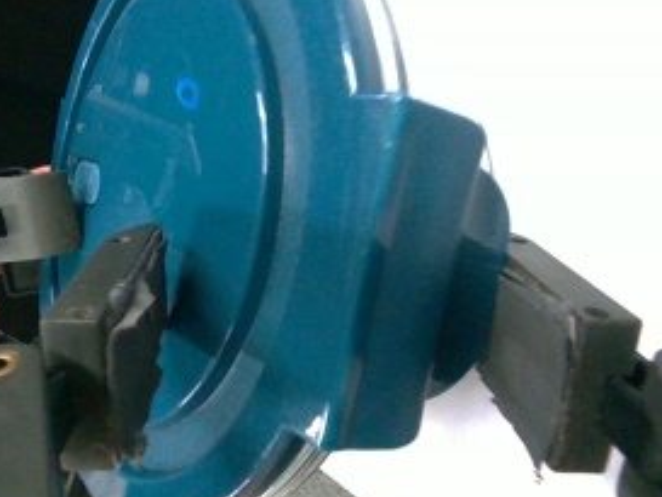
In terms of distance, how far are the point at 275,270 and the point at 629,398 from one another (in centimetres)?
5.1

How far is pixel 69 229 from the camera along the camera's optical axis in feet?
0.466

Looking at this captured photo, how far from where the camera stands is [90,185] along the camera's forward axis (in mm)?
150

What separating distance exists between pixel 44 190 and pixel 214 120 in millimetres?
64

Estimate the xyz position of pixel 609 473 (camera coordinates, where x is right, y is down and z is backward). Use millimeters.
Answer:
(55, 45, -113)

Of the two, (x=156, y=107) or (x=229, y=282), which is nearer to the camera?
(x=229, y=282)

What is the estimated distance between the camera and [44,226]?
0.448 ft

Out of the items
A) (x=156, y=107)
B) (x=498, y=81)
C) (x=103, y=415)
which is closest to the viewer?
(x=103, y=415)

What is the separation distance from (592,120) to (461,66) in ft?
0.134

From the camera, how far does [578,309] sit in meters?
0.068

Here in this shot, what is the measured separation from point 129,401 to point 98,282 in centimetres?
1.7

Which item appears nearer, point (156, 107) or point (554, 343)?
point (554, 343)

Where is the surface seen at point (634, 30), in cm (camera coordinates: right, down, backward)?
(6.6, -4.8, -12.1)

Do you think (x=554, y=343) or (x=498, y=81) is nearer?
(x=554, y=343)

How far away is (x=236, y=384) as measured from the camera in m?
0.093

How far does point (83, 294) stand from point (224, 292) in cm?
2.9

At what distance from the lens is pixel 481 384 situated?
0.440 ft

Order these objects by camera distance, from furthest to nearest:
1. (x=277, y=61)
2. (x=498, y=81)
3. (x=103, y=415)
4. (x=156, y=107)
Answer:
1. (x=498, y=81)
2. (x=156, y=107)
3. (x=277, y=61)
4. (x=103, y=415)

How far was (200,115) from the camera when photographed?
0.106 meters

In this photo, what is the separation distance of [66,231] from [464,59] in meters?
0.122

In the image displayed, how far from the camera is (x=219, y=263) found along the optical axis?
0.309 feet

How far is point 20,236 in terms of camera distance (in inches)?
5.38

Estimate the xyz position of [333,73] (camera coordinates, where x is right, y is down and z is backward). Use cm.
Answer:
(0.0, -2.7, -8.1)
